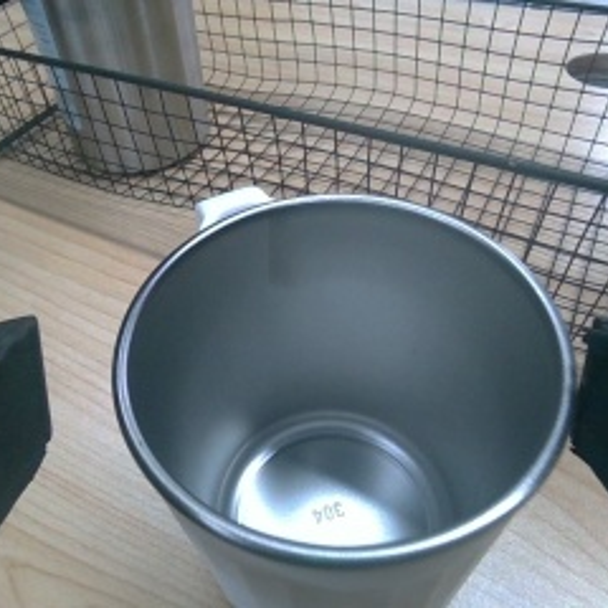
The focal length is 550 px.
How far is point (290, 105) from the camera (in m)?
0.366
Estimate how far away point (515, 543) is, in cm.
17.3
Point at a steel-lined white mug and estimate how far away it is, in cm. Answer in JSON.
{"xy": [343, 406], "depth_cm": 18.9}
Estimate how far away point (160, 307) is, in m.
0.127
